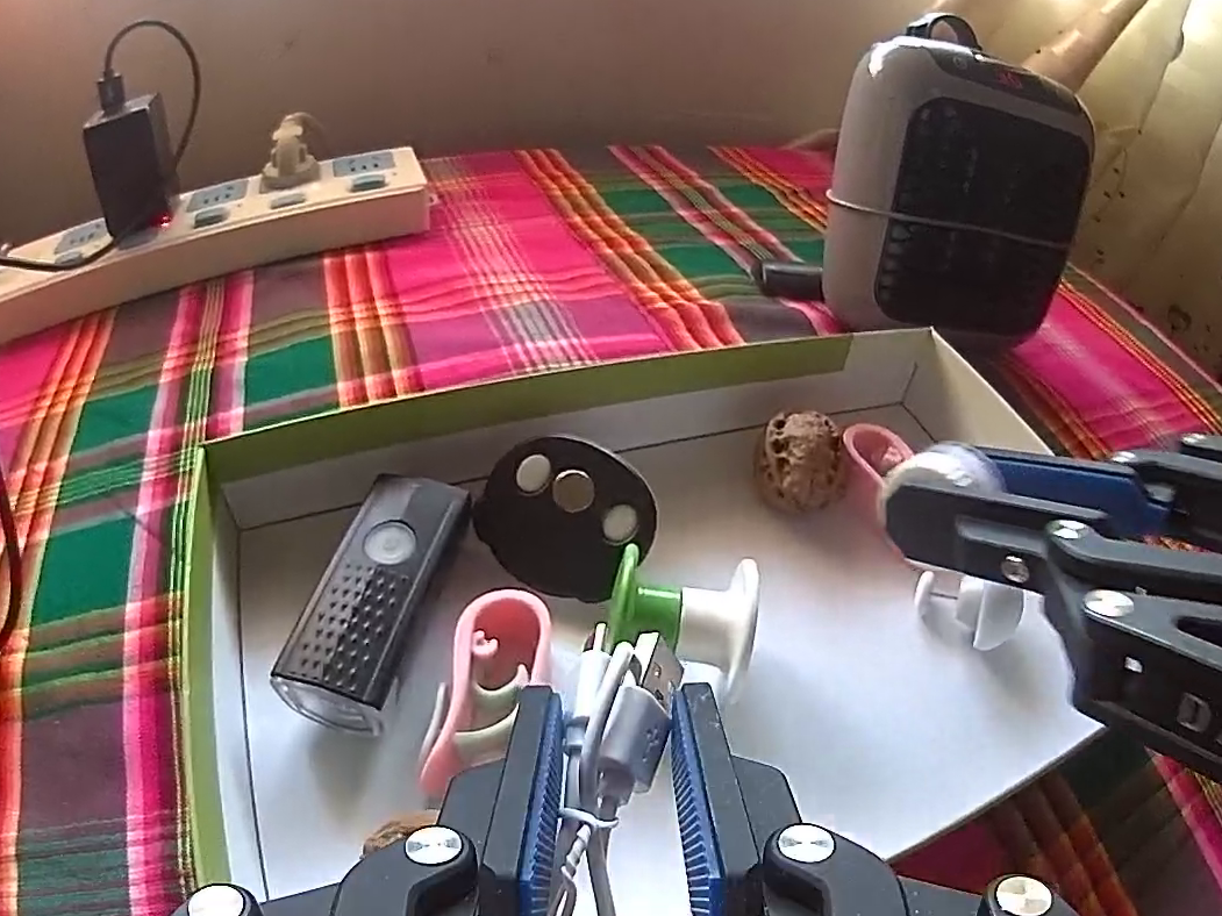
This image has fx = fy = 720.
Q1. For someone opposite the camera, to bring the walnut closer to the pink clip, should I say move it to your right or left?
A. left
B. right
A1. B. right

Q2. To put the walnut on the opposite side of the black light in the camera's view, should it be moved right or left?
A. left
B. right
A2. A. left

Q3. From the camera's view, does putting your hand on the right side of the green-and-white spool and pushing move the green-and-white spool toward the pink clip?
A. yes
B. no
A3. A. yes

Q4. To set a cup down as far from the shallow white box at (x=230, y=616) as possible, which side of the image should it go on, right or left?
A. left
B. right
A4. B. right

